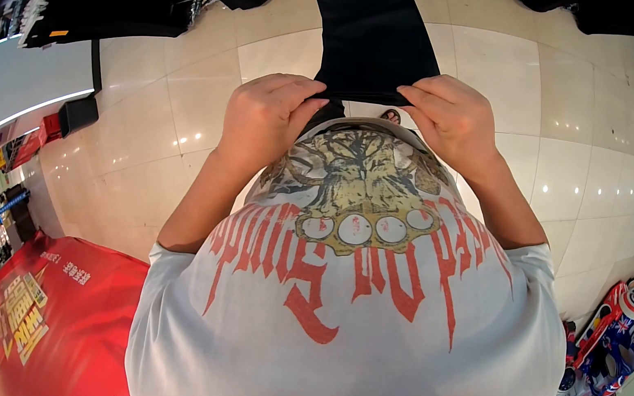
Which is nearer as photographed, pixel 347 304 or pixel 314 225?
pixel 347 304

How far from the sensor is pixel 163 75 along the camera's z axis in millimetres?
1468

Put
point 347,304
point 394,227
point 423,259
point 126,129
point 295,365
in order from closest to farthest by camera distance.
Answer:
point 295,365 → point 347,304 → point 423,259 → point 394,227 → point 126,129

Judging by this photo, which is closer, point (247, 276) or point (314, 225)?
point (247, 276)

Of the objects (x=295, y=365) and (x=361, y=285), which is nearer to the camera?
(x=295, y=365)

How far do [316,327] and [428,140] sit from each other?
0.220 metres

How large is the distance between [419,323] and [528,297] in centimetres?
13.0

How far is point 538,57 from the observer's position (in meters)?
0.837

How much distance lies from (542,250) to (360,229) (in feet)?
0.942

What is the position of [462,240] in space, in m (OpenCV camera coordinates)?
(0.120, 0.034, 0.179)

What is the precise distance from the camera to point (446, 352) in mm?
112

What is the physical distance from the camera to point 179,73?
144.0 cm

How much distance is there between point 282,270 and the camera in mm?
164

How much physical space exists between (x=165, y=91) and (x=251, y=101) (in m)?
1.829

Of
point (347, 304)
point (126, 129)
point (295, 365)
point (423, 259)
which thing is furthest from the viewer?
point (126, 129)

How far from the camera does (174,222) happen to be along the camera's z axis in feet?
1.010

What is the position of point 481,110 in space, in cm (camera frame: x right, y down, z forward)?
(15.7, -8.6, 19.1)

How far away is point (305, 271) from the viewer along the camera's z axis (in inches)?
6.43

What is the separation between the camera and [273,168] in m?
0.332

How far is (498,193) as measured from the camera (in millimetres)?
233

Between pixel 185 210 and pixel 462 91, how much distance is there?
353 mm

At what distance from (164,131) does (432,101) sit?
1.939m

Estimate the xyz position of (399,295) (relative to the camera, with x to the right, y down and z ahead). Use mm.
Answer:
(53, 62, 143)
